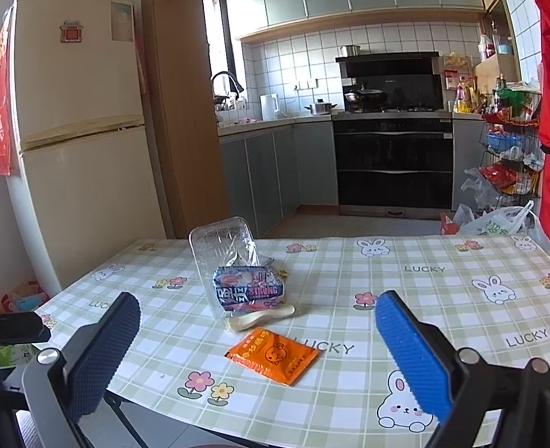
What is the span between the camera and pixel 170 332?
46.5 cm

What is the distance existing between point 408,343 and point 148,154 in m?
1.049

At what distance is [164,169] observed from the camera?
103.2 cm

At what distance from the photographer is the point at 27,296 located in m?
0.902

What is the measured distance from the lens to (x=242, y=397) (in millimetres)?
329

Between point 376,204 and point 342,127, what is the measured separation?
0.636 m

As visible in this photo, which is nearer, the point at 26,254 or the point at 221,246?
the point at 221,246

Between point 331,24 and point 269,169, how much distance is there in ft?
4.969

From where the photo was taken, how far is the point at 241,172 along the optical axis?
1.599 meters

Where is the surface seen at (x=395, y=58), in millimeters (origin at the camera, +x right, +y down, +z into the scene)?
(1024, -1359, 2022)

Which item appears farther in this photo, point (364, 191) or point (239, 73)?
point (239, 73)

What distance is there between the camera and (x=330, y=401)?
312mm

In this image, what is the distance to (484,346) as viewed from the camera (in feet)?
1.078

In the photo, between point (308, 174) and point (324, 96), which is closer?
point (308, 174)

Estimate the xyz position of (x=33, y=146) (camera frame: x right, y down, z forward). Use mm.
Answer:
(-660, -206, 585)

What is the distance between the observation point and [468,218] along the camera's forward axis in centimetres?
140.4

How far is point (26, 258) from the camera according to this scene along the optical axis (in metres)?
1.011

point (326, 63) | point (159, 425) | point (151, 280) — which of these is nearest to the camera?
point (151, 280)

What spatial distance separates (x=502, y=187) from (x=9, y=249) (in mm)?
2465

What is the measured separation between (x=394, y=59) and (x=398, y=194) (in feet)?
3.749

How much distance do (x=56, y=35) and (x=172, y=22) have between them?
18.92 inches

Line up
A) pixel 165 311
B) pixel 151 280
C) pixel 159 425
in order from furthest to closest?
1. pixel 159 425
2. pixel 151 280
3. pixel 165 311

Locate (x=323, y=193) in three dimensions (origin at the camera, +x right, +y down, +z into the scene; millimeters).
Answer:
(391, -245, 2330)
